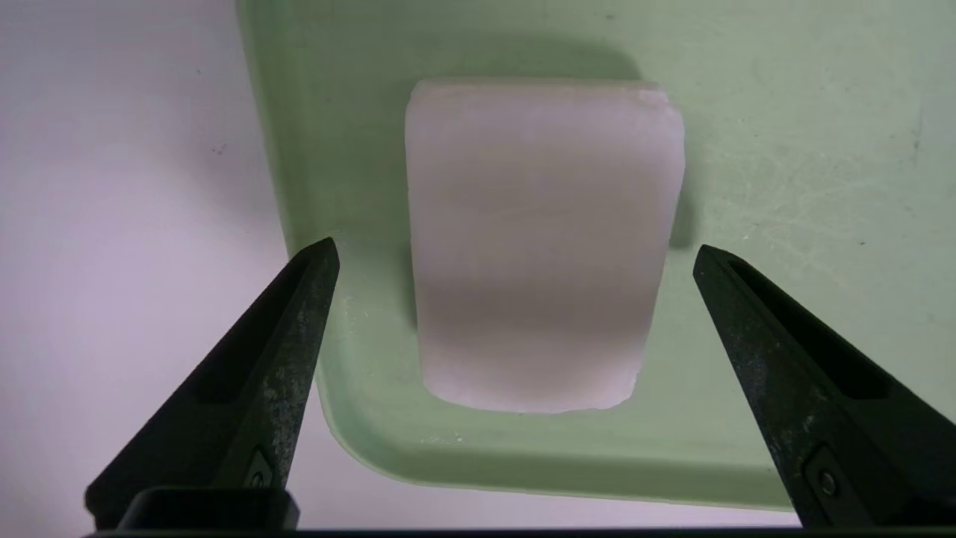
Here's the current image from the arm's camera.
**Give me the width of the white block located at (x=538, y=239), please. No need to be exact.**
59 mm

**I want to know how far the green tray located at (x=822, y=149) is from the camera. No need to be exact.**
120 mm

